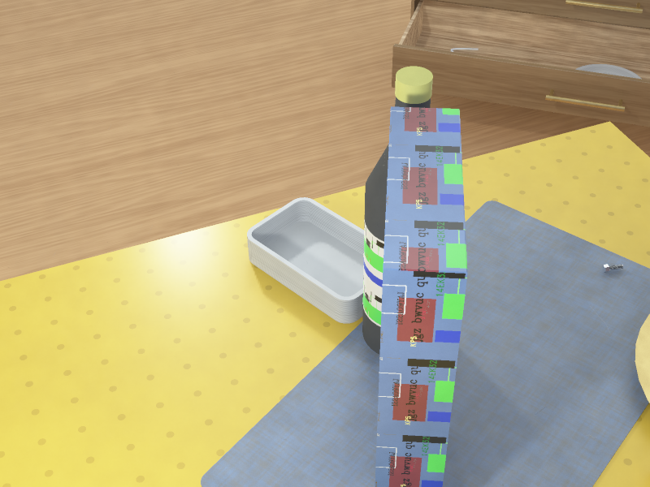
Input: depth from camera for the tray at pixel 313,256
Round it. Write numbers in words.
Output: one hundred five centimetres
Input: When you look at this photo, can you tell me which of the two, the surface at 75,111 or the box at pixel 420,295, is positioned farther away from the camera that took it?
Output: the surface at 75,111
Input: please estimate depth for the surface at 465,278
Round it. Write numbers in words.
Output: sixty-one centimetres
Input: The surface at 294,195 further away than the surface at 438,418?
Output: yes
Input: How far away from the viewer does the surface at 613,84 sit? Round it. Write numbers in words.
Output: two hundred five centimetres
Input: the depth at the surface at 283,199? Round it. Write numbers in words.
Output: two hundred thirteen centimetres
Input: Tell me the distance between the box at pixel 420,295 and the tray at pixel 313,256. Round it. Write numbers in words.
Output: forty-four centimetres
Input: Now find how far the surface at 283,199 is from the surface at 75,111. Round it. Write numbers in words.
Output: sixty-four centimetres
